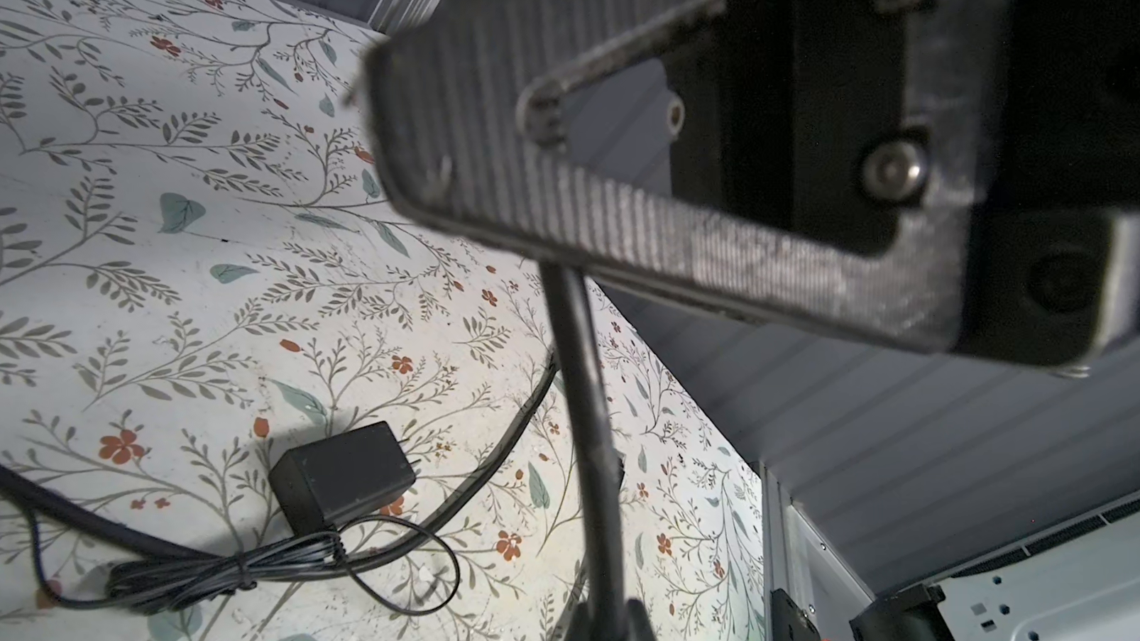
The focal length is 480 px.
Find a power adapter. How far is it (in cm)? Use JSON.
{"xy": [342, 471], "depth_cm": 21.4}
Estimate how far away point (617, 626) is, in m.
0.081
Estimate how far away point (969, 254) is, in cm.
6.7
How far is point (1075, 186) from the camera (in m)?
0.063
